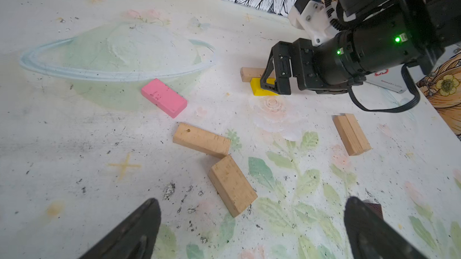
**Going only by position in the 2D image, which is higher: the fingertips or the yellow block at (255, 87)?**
The yellow block at (255, 87)

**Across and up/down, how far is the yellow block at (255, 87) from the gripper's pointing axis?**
0.7 cm to the right, 5.1 cm down

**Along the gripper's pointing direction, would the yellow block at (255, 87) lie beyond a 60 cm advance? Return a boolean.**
False

